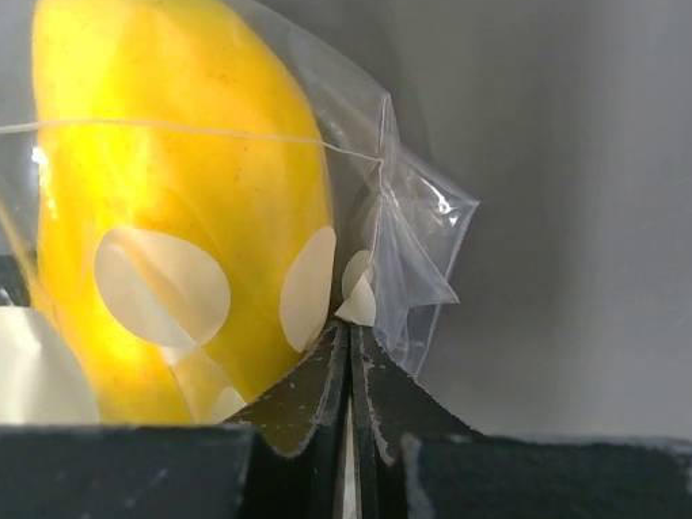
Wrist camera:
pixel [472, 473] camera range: 3.2 centimetres
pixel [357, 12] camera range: 13.2 centimetres
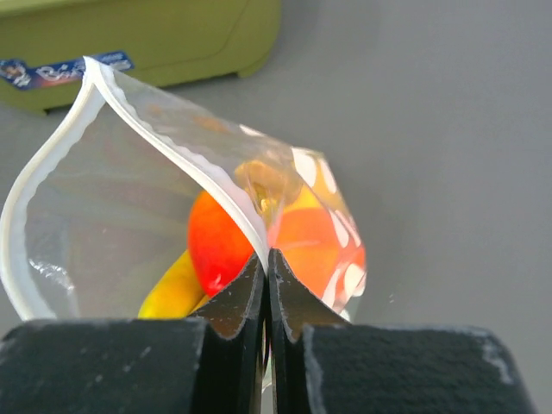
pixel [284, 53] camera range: 41.2 centimetres
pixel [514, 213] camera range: 35.1 centimetres
